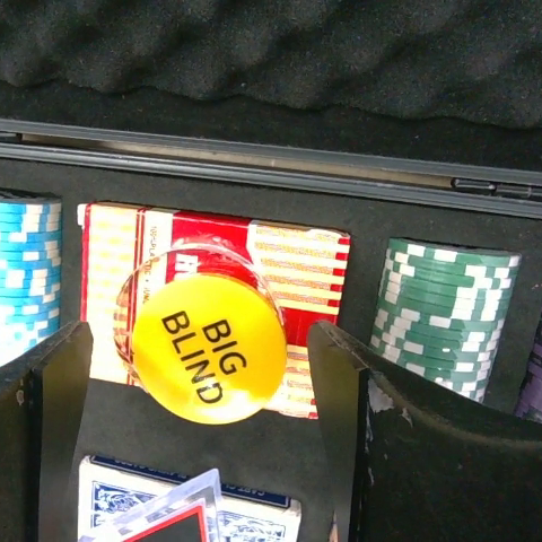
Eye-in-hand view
Left or right of the gripper: the blue deck at (113,501)?
A: right
B: left
B

How far left/right must the TCP travel to sit in line with the yellow BIG BLIND button?
0.4 cm right

What forward distance along the gripper's axis separates the fingertips from the red card deck at (293,254)?
A: 4.7 cm
B: 2.2 cm
B

Where does the red card deck at (293,254) sit laterally compared with the fingertips?
A: 3.0 cm left
B: 3.0 cm right
B

